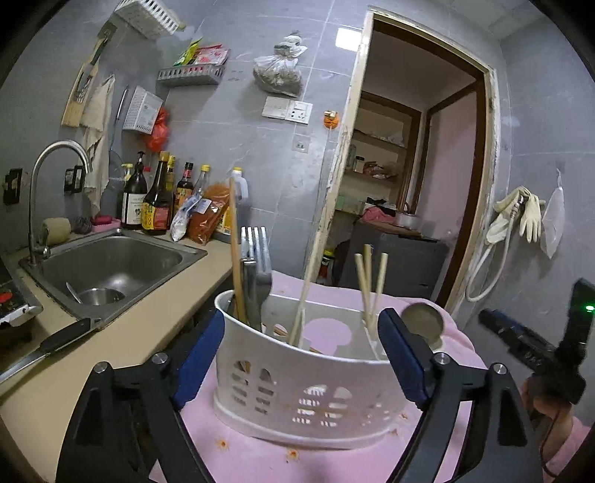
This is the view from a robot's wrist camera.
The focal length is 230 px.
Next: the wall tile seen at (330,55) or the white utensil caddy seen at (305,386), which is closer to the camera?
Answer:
white utensil caddy
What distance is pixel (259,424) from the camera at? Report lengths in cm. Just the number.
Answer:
15.5
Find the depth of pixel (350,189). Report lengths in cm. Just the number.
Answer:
206.8
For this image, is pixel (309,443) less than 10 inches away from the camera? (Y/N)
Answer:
Y
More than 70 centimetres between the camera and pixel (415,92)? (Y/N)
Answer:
Y
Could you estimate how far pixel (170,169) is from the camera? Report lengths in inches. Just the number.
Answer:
28.4
